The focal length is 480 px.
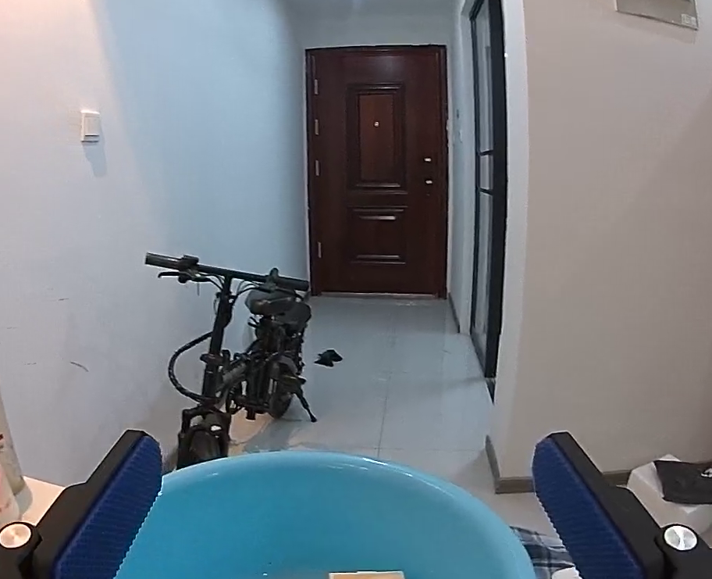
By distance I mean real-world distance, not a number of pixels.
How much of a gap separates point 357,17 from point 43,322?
353.3cm

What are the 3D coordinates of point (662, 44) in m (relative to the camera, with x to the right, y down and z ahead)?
(0.963, -0.770, 1.135)

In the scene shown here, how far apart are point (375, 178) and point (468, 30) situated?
1.496 meters

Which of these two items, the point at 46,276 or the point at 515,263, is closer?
the point at 46,276

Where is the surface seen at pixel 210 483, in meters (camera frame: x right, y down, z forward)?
(-0.121, 0.161, 0.364)

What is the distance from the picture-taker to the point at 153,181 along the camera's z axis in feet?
5.142

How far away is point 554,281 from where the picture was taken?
1.363m

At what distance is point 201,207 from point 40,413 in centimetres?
119.0

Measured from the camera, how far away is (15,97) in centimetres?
85.9

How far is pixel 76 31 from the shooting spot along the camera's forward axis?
1033 millimetres

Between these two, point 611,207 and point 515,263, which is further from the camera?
point 515,263

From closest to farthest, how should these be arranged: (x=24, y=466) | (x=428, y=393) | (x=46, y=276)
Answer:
(x=24, y=466), (x=46, y=276), (x=428, y=393)

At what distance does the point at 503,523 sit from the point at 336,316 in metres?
3.328

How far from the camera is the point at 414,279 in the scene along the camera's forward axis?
403.8cm

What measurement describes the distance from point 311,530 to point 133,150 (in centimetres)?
141.9

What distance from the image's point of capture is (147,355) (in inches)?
61.68

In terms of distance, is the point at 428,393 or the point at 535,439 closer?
the point at 535,439

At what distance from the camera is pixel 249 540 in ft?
1.206

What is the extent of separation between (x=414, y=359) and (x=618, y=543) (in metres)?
2.800

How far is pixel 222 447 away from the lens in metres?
1.326

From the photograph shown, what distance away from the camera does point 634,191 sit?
1.263 meters

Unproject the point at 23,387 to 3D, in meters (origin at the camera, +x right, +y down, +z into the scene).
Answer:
(-0.807, 0.235, 0.942)

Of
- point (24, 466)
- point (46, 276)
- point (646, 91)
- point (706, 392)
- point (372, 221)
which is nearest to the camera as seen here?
point (24, 466)
